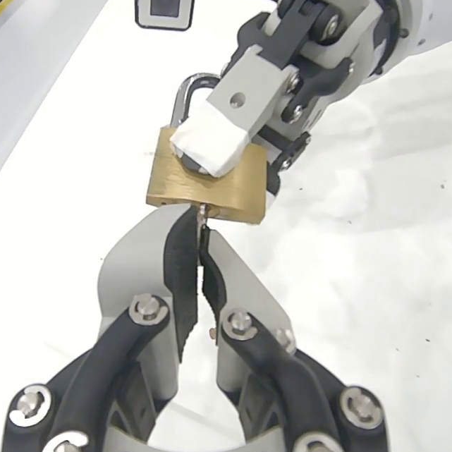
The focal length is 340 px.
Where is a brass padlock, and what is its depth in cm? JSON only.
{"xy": [206, 185], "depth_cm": 12.5}
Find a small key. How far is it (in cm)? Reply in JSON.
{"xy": [199, 218], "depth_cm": 12.8}
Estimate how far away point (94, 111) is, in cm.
47.8
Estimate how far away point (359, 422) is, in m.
0.070
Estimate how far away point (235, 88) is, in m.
0.122
